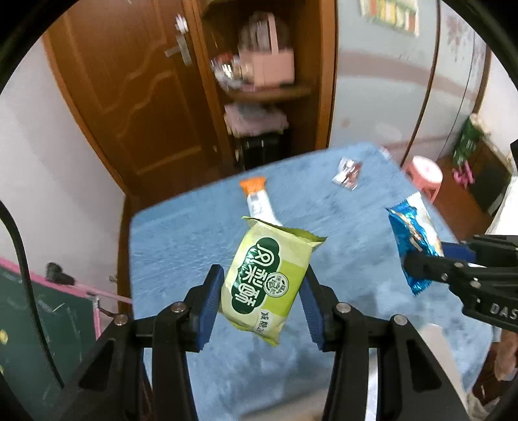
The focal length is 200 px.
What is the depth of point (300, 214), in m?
0.37
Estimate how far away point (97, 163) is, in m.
1.01
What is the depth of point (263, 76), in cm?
64.0
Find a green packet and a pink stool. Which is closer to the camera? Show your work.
Green packet: pixel (270, 262), depth ~ 10.3 cm
Pink stool: pixel (423, 171), depth ~ 88.5 cm
Comparison: 10.3 < 88.5
Closer to the camera: green packet
